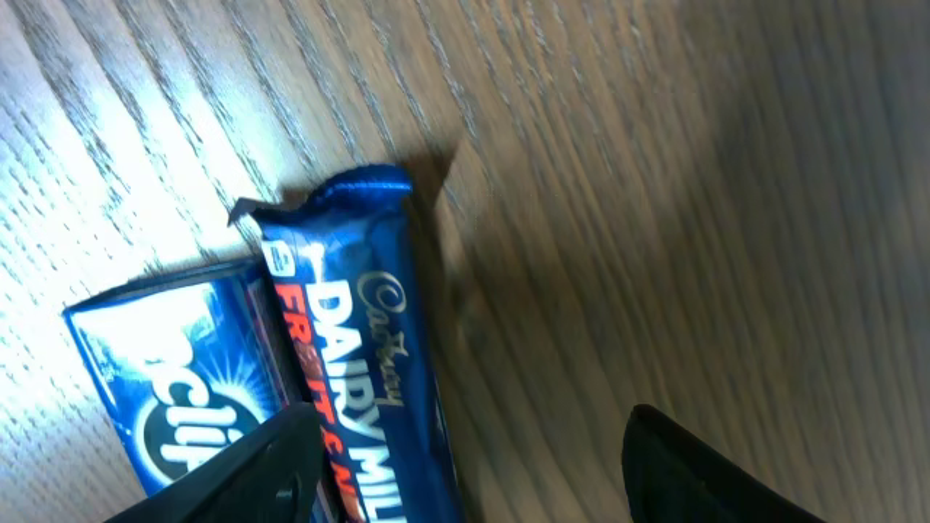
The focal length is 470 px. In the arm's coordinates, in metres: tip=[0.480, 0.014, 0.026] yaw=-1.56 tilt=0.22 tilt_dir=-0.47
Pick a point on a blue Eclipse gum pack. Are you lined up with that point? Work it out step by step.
Blue Eclipse gum pack: pixel (179, 334)
Spot straight below the gripper: (452, 351)
Gap right in the picture ≈ -0.060 m
Gap up in the picture ≈ 0.016 m
Picture right, in the arm's axes = (cos(yaw), sin(yaw)) = (cos(-1.56), sin(-1.56)) = (0.011, -1.000)
Picture up, in the arm's axes = (-sin(yaw), cos(yaw)) = (1.000, 0.011)
Move = gap right × picture right + gap up × picture up = -0.060 × (0.011, -1.000) + 0.016 × (1.000, 0.011) = (0.015, 0.060) m
Goal = tip + move = (0.480, 0.014) + (0.015, 0.060) = (0.495, 0.074) m
Length of the move = √(0.015² + 0.060²) = 0.062 m
Lined up (within 0.02 m)? 0.062 ≥ 0.02, so no
